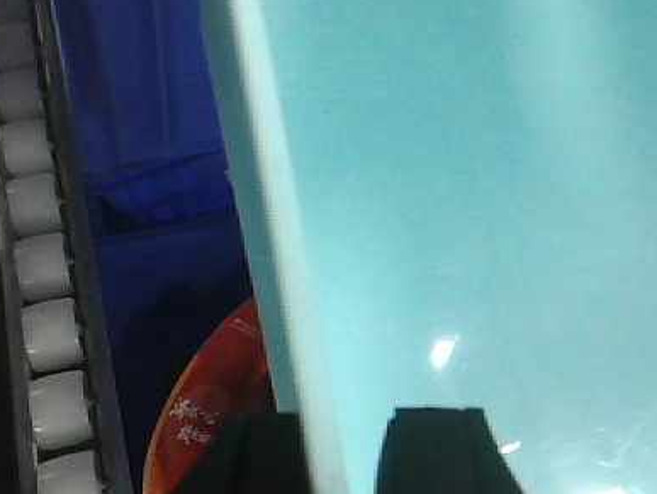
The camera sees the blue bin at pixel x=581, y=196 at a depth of 22 cm.
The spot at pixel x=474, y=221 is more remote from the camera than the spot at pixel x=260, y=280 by 8 cm.
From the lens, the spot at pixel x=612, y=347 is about 21 cm away.
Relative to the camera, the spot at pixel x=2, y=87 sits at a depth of 46 cm.
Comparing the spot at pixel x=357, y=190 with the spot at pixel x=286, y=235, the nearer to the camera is the spot at pixel x=286, y=235.
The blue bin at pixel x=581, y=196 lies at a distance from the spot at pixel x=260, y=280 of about 11 cm.
